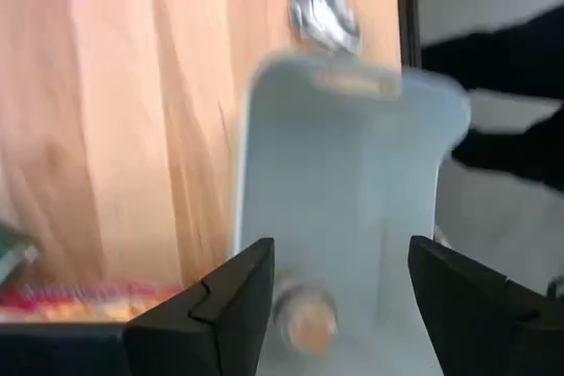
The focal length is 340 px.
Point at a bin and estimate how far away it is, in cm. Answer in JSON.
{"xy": [341, 188], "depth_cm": 26.4}
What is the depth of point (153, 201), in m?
0.218
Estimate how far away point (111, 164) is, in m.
0.208
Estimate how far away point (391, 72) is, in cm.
20.0
